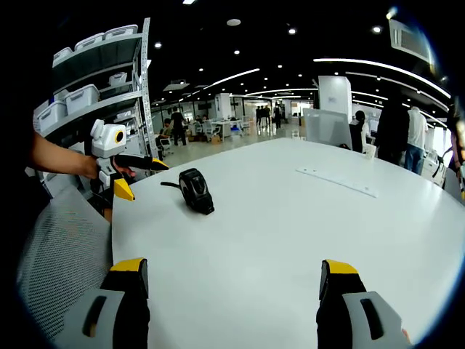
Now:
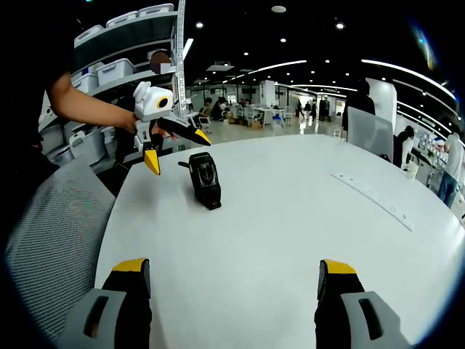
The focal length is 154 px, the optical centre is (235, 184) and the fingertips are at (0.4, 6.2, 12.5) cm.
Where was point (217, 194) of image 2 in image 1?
[209, 200]
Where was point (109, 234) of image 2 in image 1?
[115, 254]
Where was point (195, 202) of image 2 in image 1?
[189, 211]
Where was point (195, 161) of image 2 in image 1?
[187, 177]
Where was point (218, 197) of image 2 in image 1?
[211, 203]
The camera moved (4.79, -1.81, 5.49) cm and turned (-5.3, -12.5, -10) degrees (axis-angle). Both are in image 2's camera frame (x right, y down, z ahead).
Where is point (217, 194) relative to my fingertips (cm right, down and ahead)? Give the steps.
Match in image 1: (209, 200)
Lens distortion: small
With the camera's turn undone = (209, 200) rotated by (5.3, 12.5, 10) degrees = (242, 184)
Disparity in x = 242 − 217 = 25 px
Pixels from centre = 242 − 235 = 7 px
Depth = (focal length × move right − pixels from centre × move ahead) ÷ disparity = (154 × 4.79 − 7 × 5.49) ÷ 25 = (737.66 − 38.43) ÷ 25 = 699.23 ÷ 25 = 28.0 cm
Right of the camera = (x − centre x) × depth ÷ focal length = (217 − 235) × 28.0 ÷ 154 = -3.3 cm
Down from the camera = (y − centre y) × depth ÷ focal length = (194 − 184) × 28.0 ÷ 154 = 1.8 cm
From the fingertips = (right, down, depth) − fingertips = (-3.3, 1.8, 28.0) − (0.4, 6.2, 12.5) = (-3.7, -4.4, 15.5) cm
Would closing now pinch that exact spot? no
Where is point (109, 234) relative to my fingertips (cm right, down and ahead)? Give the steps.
Match in image 1: (115, 254)
Lens distortion: too large to triangulate
Depth ≈ 21.5 cm
Right of the camera ≈ -24.6 cm
Down from the camera ≈ 9.7 cm
From the fingertips = (right, down, depth) − fingertips = (-24.6, 9.7, 21.5) − (0.4, 6.2, 12.5) = (-25.0, 3.5, 9.0) cm
Would closing now pinch that exact spot? no
